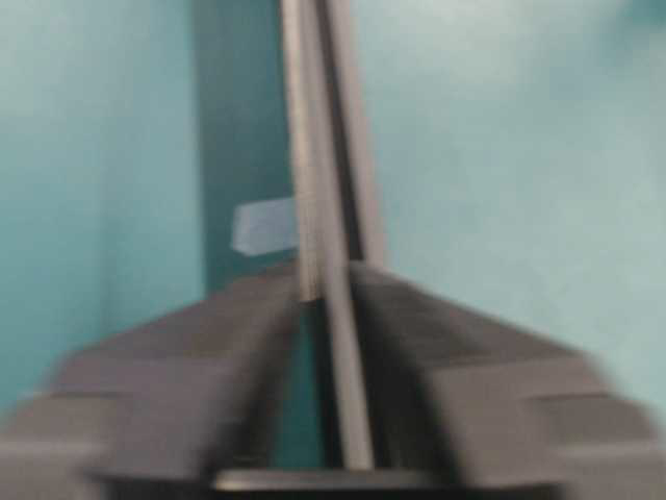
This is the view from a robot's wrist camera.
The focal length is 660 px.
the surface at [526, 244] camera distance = 245 millimetres
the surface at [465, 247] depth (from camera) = 238 millimetres
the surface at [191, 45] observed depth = 237 millimetres
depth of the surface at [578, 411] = 82 millimetres
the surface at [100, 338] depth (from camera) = 192 millimetres
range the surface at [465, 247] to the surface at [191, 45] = 122 millimetres
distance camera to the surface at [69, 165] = 208 millimetres
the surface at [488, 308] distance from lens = 231 millimetres
